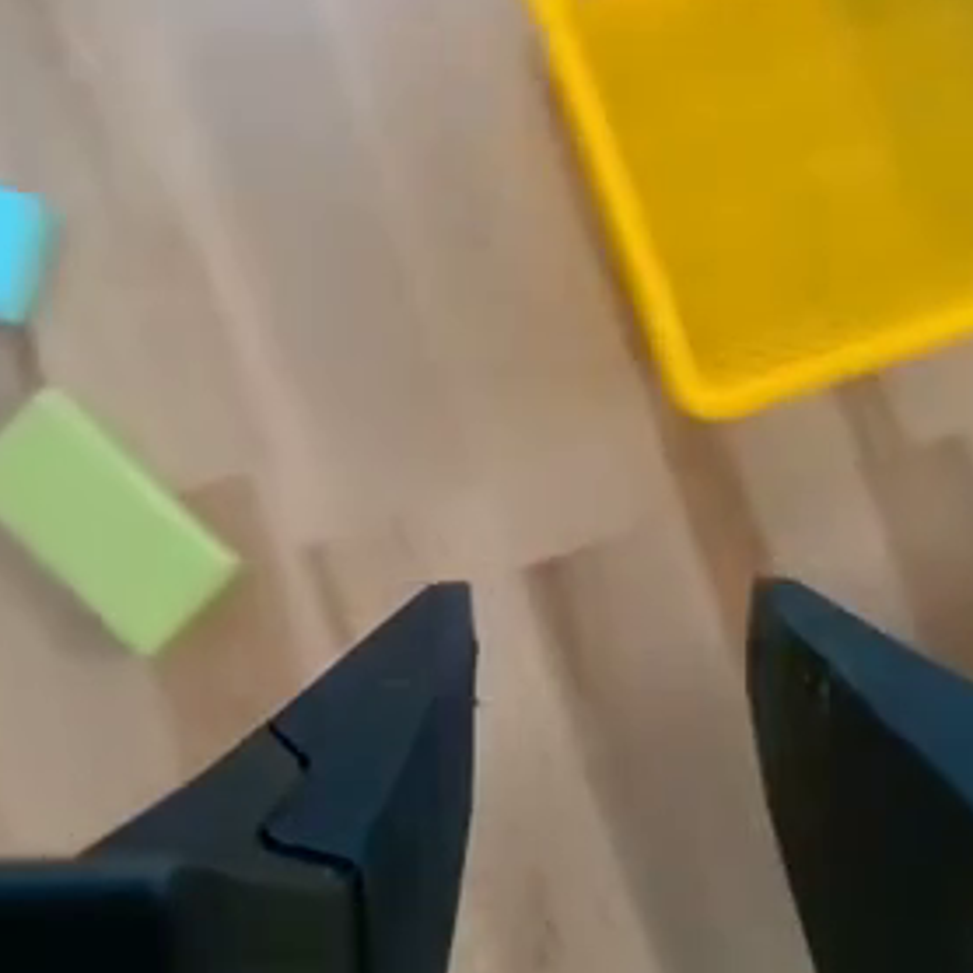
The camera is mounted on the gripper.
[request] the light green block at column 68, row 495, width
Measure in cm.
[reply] 3.1
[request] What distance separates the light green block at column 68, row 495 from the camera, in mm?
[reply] 260
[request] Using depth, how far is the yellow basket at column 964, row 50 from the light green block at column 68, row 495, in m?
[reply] 0.238
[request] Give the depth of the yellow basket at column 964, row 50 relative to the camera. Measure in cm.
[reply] 27.7
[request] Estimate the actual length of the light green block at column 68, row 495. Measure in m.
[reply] 0.061
